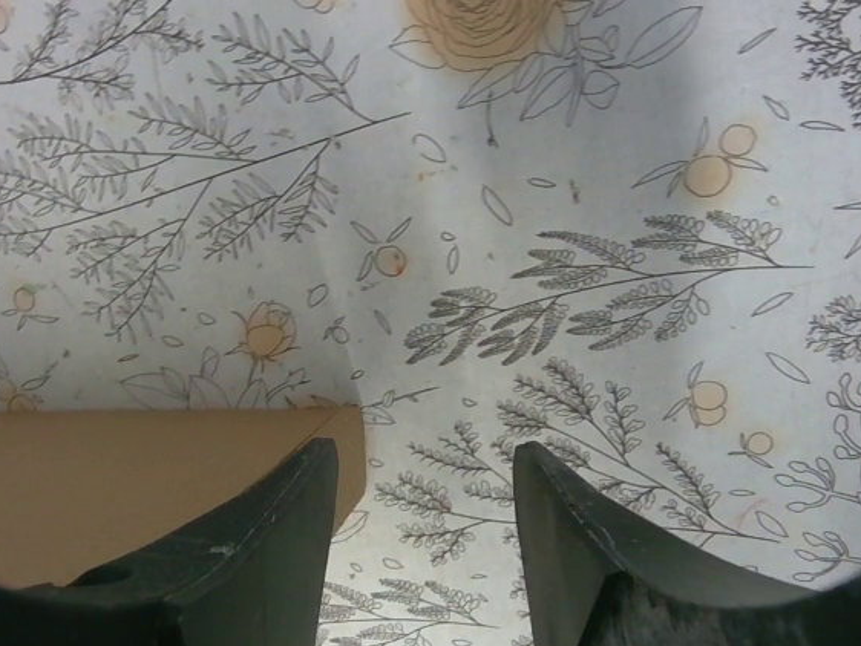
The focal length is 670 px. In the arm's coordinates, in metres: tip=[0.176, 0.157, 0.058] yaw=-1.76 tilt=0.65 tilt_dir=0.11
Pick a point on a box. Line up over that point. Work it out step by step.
Box: pixel (17, 496)
Spot straight below the gripper: (466, 388)
Offset right in the image ≈ -0.106 m
Offset up in the image ≈ -0.016 m
Image right, in the arm's axes = (cos(yaw), sin(yaw)) = (cos(-1.76), sin(-1.76)) = (-0.188, -0.982)
Image up, in the arm's axes = (-sin(yaw), cos(yaw)) = (0.982, -0.188)
Move = offset right × image right + offset up × image up = -0.106 × (-0.188, -0.982) + (-0.016) × (0.982, -0.188) = (0.004, 0.107) m
Goal = tip + move = (0.176, 0.157) + (0.004, 0.107) = (0.180, 0.264) m
Distance to move = √(0.004² + 0.107²) = 0.107 m
Lined up already (within 0.02 m)? 0.107 ≥ 0.02, so no
